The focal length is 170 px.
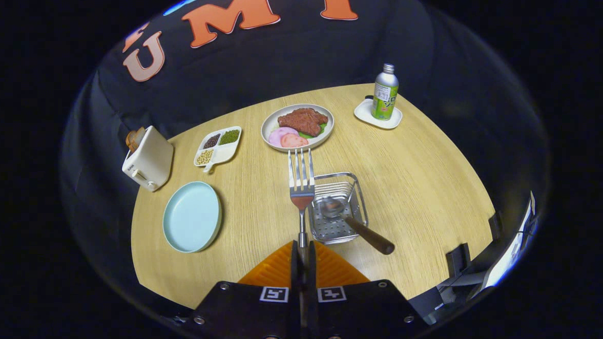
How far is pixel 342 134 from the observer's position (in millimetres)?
433

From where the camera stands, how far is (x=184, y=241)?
0.30 metres

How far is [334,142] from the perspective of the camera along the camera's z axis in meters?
0.42

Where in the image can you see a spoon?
[349,220]

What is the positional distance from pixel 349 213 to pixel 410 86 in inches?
34.36

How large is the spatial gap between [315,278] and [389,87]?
453 mm

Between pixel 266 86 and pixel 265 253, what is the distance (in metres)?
0.70

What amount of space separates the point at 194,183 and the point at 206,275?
0.27 meters

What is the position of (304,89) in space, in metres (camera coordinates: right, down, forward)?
(0.010, -0.409, 0.674)

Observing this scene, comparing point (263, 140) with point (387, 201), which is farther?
point (263, 140)

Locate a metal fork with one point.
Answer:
(301, 180)

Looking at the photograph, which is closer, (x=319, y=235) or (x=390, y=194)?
(x=319, y=235)

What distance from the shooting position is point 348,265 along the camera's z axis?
9.2cm

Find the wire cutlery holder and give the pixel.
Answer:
(359, 199)

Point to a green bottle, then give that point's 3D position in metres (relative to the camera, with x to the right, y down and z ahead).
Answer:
[385, 92], at (0.212, -0.229, 0.350)

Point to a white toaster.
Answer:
(147, 160)

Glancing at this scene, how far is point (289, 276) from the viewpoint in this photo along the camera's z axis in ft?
0.27

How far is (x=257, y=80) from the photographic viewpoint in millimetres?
596

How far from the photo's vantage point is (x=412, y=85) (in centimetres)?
64.8

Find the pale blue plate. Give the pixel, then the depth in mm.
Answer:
(193, 216), 343 mm

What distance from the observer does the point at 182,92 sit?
0.55m

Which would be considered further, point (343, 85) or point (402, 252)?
point (343, 85)

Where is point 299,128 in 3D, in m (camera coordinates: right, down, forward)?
(-0.004, -0.128, 0.443)
